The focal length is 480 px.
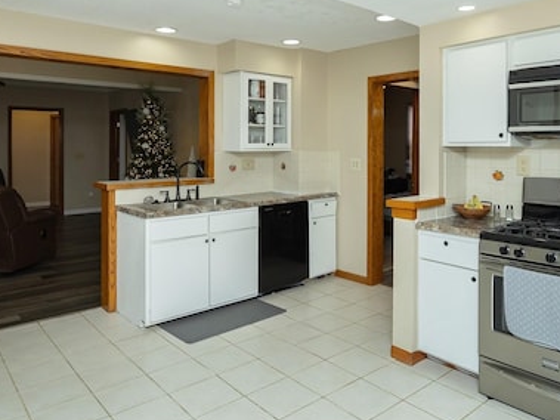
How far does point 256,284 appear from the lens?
4.44 m

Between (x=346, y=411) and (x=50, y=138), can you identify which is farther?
(x=50, y=138)

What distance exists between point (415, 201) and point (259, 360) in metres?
1.44

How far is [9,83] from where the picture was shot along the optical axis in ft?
27.3

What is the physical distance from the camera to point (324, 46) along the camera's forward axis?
186 inches

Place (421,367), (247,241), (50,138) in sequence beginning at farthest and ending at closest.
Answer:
(50,138) → (247,241) → (421,367)

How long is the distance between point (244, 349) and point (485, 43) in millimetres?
2574

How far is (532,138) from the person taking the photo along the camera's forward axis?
9.50 ft

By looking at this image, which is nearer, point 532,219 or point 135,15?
point 532,219

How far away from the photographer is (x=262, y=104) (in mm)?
4683

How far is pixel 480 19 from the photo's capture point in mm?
2872

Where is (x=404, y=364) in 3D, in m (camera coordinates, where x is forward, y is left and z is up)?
(3.10, -0.81, -0.99)

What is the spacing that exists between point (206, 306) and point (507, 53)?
296 centimetres

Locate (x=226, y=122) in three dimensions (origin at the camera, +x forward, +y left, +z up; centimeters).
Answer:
(465, 50, 86)

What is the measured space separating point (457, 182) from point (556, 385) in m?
1.43

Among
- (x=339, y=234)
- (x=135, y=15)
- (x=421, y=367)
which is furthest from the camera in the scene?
(x=339, y=234)

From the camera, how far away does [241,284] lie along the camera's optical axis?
4322 millimetres

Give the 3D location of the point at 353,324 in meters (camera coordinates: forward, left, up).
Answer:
(3.79, -0.59, -0.89)

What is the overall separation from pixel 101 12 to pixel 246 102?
1.44 meters

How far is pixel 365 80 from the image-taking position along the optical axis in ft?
15.3

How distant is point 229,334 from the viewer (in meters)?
3.66

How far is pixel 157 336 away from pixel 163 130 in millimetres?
3105

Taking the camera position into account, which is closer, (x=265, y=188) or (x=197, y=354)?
(x=197, y=354)
